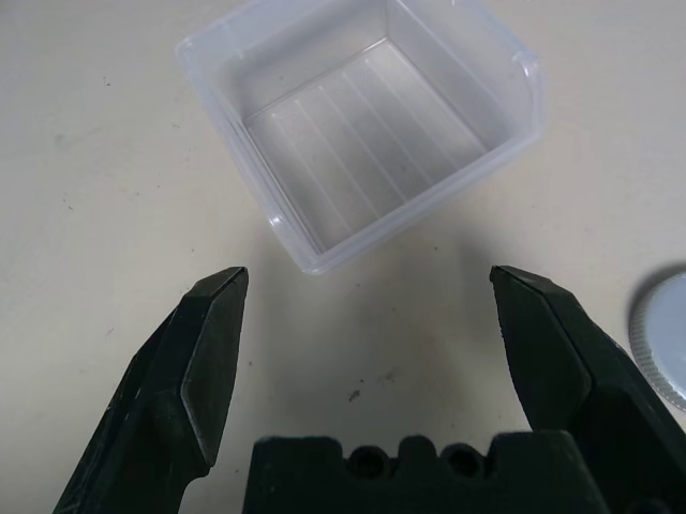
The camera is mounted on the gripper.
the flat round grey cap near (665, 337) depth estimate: 11.5 centimetres
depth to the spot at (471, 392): 13.0 centimetres
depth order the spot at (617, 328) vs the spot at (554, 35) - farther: the spot at (554, 35)
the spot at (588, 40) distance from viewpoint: 16.4 centimetres
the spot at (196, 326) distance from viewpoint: 8.8 centimetres
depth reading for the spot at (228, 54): 15.9 centimetres
